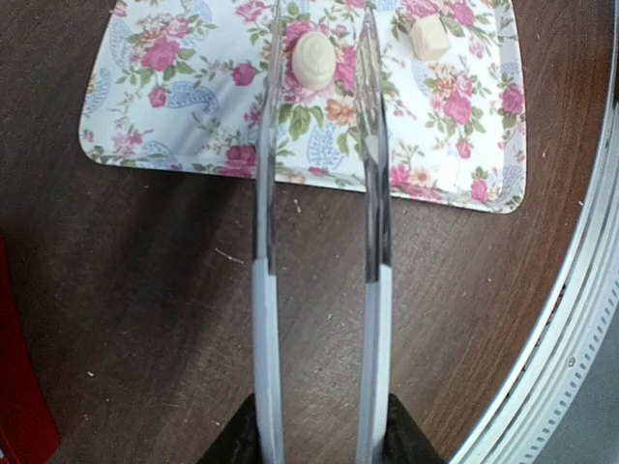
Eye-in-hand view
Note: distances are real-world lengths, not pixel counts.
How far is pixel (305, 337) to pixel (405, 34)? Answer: 21.8 centimeters
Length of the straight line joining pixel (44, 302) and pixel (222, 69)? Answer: 19.2 centimeters
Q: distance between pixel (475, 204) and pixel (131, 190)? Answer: 21.5 centimeters
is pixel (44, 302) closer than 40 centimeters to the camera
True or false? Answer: True
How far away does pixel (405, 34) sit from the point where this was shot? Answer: 19.3 centimeters
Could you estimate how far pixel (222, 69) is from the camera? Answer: 17.3 centimeters
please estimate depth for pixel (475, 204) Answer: 19.4 centimeters
